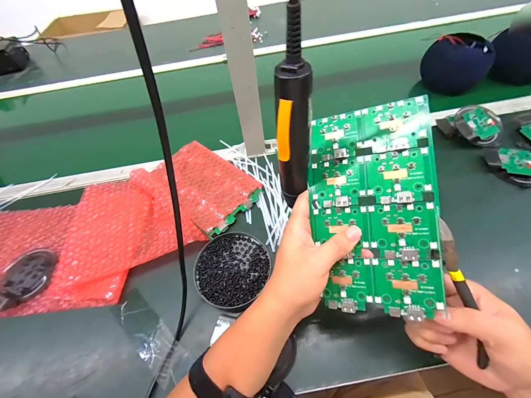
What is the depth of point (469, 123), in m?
0.476
